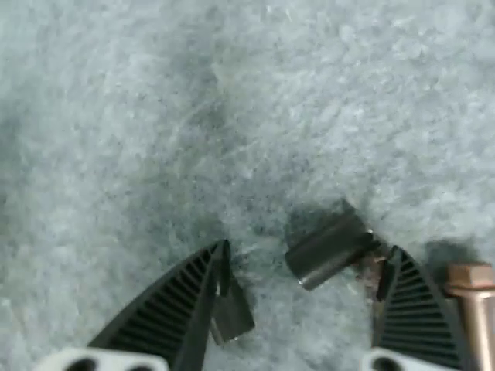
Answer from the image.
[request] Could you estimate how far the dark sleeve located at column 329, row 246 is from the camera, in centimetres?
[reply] 12.8 centimetres
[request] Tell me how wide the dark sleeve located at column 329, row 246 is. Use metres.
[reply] 0.017 metres
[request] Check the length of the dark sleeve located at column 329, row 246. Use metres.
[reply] 0.032 metres
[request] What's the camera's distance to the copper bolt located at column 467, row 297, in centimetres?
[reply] 11.4 centimetres
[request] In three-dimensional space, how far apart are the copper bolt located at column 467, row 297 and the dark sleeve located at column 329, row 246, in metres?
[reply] 0.047 metres
